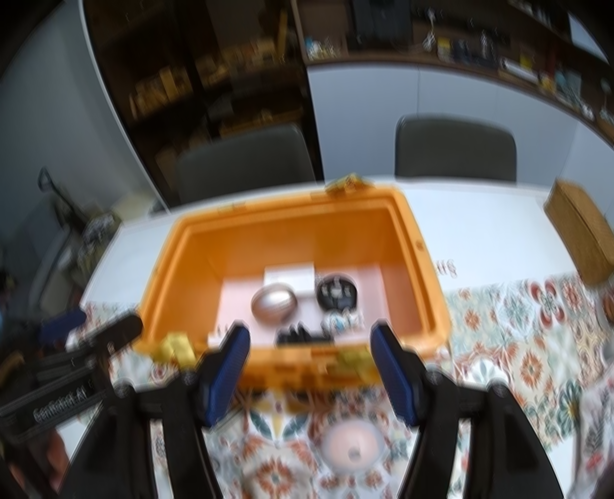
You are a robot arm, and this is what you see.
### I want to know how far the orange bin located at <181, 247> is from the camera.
roughly 28.3 centimeters

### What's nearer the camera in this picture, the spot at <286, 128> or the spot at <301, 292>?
the spot at <301, 292>

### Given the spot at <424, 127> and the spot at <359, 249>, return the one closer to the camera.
the spot at <359, 249>

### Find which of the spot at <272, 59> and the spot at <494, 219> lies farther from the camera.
the spot at <272, 59>

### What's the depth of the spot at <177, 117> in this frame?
roughly 109.3 centimeters

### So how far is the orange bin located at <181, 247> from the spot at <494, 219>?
roughly 56.8 centimeters

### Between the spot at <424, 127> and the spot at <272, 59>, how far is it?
roughly 67.3 centimeters

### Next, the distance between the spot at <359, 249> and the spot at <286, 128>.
roughly 38.8 centimeters

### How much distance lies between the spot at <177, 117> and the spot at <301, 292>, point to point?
roughly 134.2 centimeters

